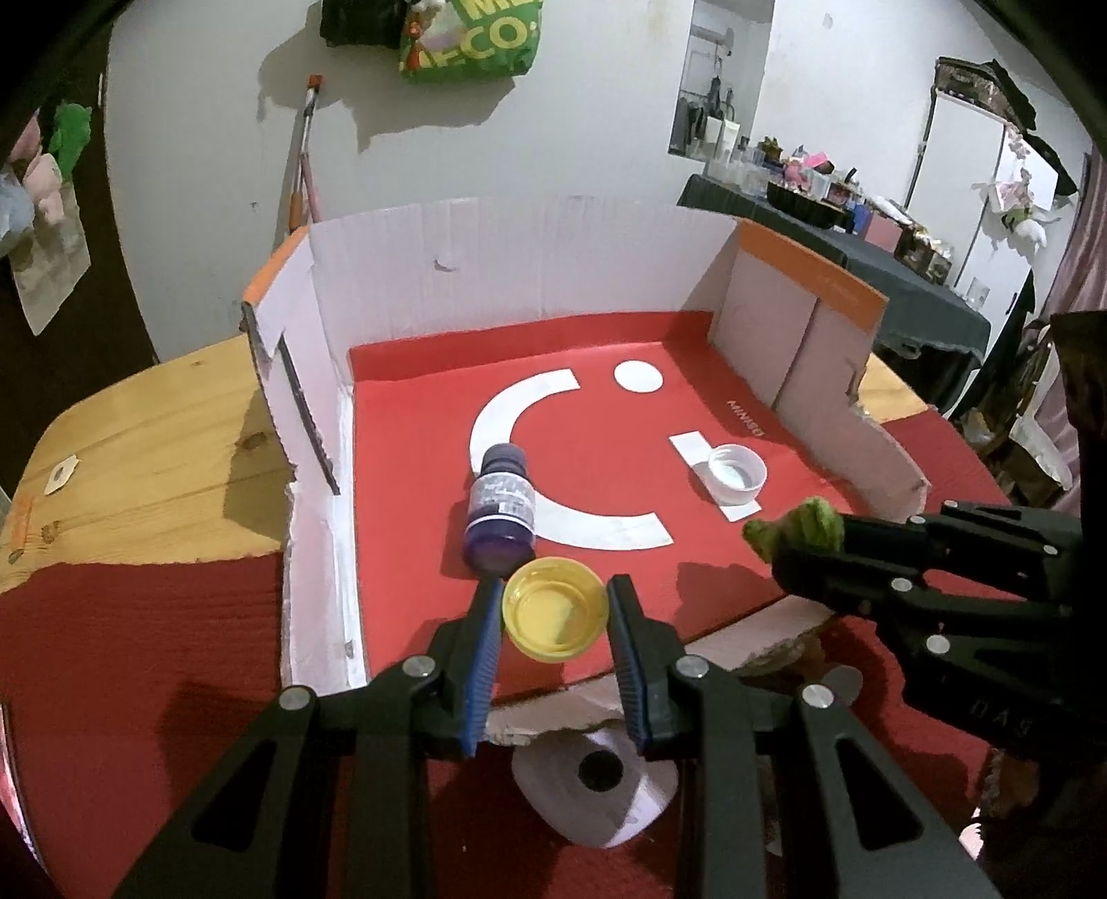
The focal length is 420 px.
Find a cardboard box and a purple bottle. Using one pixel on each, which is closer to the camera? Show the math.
Cardboard box: at (371, 282), depth ≈ 20.1 cm
Purple bottle: at (497, 544), depth ≈ 15.1 cm
Comparison: 15.1 < 20.1
Closer to the camera: purple bottle
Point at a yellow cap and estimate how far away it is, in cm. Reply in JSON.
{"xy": [555, 600], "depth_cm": 11.7}
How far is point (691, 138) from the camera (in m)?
0.98
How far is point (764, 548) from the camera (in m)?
0.14
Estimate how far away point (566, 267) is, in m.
0.24
